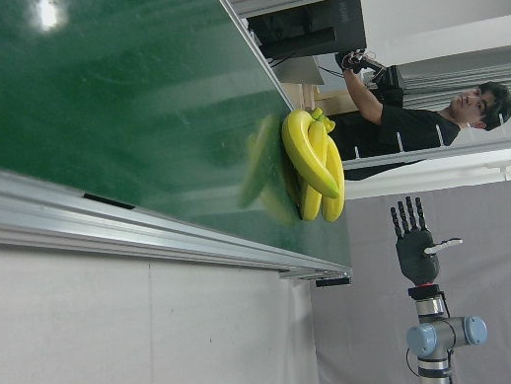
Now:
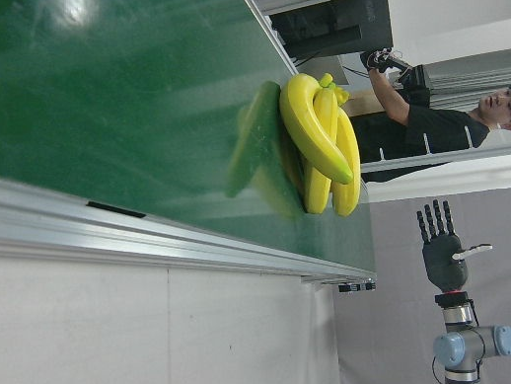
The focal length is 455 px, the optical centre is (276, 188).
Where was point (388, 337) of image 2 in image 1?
[364, 330]
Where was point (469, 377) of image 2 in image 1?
[440, 366]
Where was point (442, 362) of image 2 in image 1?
[415, 353]
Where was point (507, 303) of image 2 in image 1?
[477, 295]
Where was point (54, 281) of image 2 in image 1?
[40, 275]
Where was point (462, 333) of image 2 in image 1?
[434, 324]
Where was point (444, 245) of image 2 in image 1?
[416, 240]
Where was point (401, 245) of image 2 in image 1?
[376, 240]
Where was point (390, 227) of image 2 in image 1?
[365, 223]
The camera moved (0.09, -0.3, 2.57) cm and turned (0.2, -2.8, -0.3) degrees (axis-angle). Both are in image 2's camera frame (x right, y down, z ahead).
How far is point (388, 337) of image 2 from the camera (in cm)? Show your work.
In image 1: (364, 330)
Lens distortion: small
With the camera's turn undone = (364, 330) rotated by (-0.2, 2.8, 0.3) degrees = (387, 334)
Disparity in y = 334 - 337 = -3 px, too small to triangulate
Depth by eye ≈ 165.1 cm
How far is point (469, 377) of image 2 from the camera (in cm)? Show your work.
In image 1: (440, 366)
Lens distortion: small
With the camera's turn undone = (440, 366) rotated by (-0.2, 2.8, 0.3) degrees = (465, 372)
Disparity in y = 372 - 377 = -5 px, too small to triangulate
Depth by eye ≈ 110.6 cm
